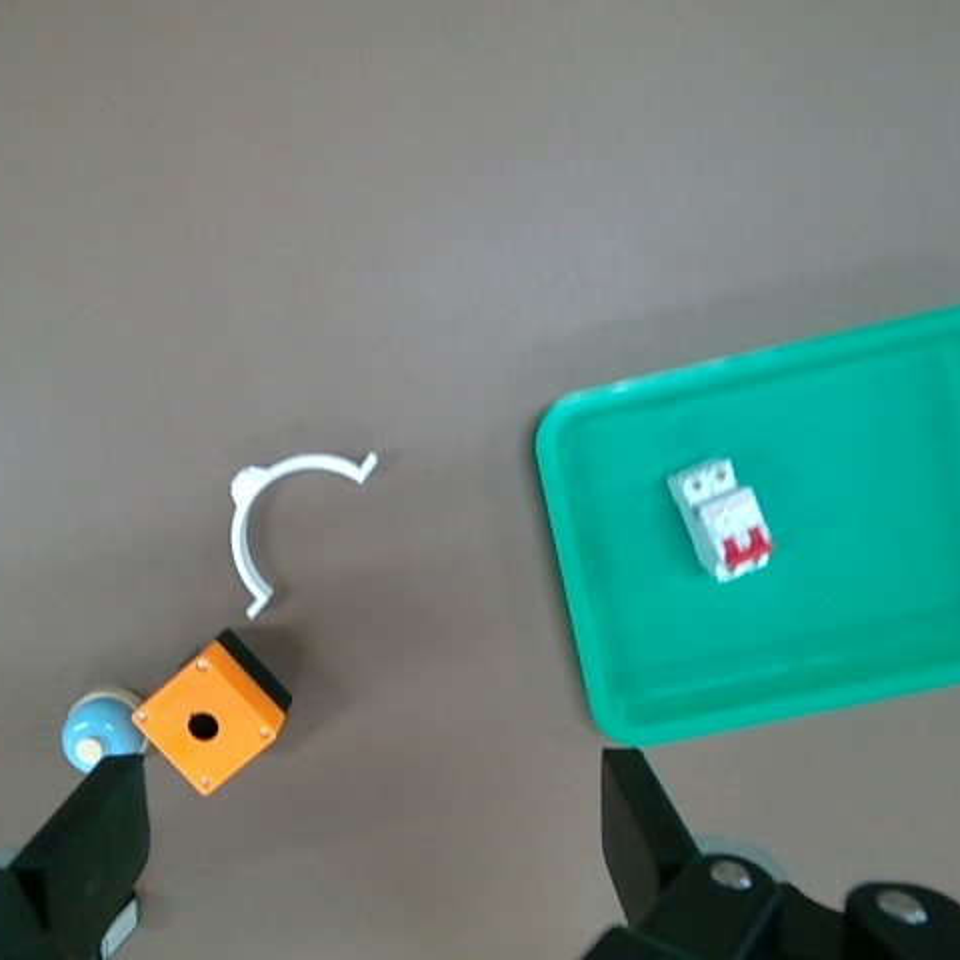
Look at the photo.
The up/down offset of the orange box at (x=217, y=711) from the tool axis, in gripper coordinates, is 0.140 meters down.
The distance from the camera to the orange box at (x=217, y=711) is 0.534 meters.
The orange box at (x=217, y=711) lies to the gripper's left.
